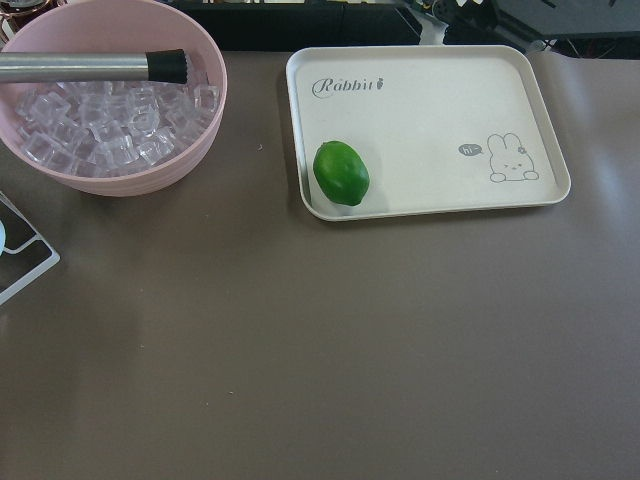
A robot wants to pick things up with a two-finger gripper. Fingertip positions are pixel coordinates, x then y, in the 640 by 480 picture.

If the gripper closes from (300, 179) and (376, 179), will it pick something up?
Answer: Yes

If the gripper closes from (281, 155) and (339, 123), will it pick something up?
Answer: No

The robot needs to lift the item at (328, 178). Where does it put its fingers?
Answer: [[303, 189], [370, 167]]

